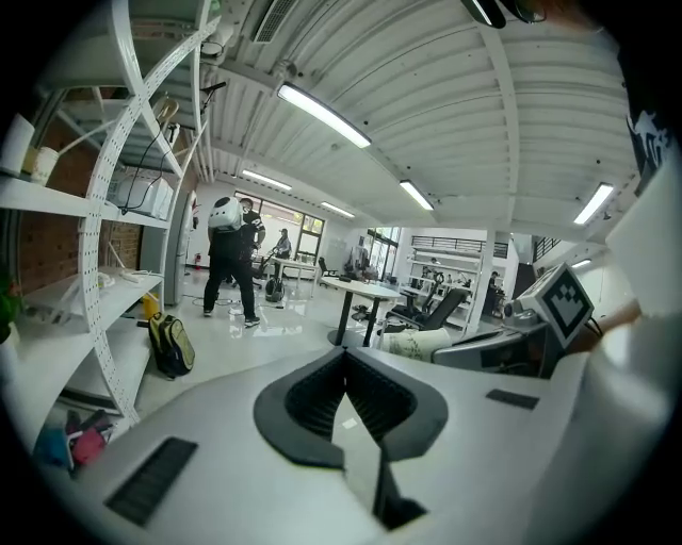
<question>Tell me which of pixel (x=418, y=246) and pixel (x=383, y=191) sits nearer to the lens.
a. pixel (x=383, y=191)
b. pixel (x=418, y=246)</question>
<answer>a.</answer>
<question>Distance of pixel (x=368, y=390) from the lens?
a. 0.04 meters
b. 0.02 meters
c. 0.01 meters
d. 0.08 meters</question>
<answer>d.</answer>
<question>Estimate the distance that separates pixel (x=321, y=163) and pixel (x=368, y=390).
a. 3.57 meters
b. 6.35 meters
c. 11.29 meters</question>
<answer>a.</answer>
